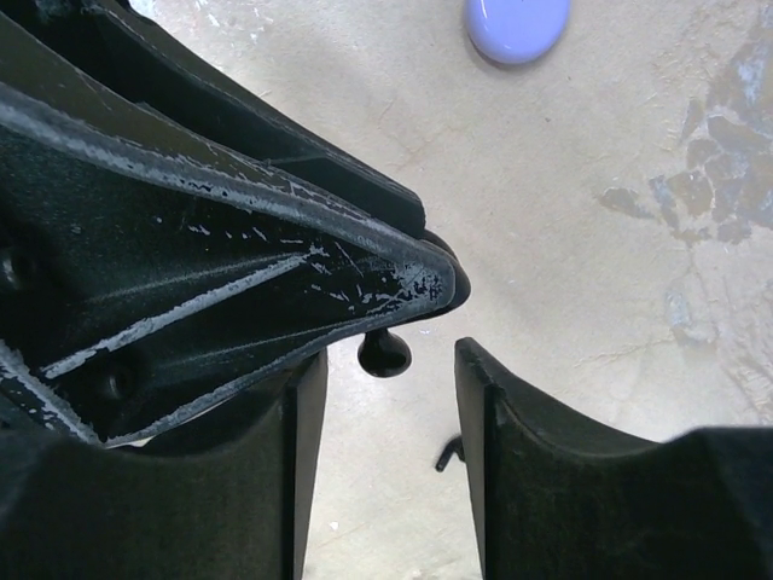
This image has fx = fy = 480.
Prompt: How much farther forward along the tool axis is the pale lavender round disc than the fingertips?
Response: 157 mm along the approach axis.

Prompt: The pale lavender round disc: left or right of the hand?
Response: right

